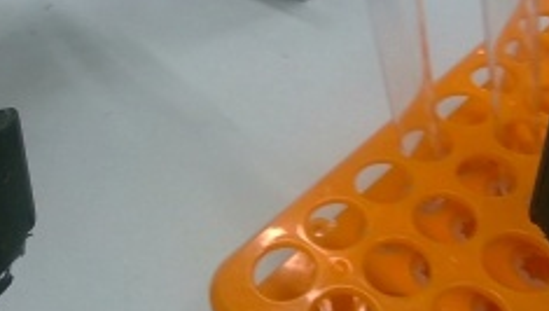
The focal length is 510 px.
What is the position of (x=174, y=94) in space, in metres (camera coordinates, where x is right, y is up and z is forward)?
(-0.060, 0.037, 0.300)

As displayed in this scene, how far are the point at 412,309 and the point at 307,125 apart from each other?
0.142 metres

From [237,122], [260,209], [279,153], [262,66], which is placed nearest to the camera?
[260,209]

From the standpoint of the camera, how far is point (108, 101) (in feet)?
1.001

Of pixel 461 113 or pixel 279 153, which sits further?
pixel 279 153

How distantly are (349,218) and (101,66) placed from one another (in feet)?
0.775

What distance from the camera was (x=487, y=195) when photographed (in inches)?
6.45

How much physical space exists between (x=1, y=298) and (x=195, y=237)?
0.287 ft

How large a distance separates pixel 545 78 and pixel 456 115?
36 millimetres

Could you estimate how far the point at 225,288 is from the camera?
14.8 centimetres

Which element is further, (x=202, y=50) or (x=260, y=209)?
(x=202, y=50)

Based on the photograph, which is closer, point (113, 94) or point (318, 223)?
point (318, 223)

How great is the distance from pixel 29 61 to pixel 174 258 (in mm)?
222

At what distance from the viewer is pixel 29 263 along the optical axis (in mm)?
227

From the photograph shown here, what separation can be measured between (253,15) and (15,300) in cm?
23.3

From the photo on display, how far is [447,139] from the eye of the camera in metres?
0.177

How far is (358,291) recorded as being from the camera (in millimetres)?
142

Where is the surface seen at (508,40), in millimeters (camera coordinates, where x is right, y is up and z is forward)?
(68, 33, 149)

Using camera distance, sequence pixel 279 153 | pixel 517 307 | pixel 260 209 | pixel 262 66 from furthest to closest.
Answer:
pixel 262 66 > pixel 279 153 > pixel 260 209 > pixel 517 307

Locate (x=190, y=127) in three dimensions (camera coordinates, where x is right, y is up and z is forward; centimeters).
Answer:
(-4.7, 1.6, 27.8)

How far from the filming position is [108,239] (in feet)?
0.756

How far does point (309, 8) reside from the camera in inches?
13.72

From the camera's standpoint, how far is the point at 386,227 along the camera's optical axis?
15.4 centimetres
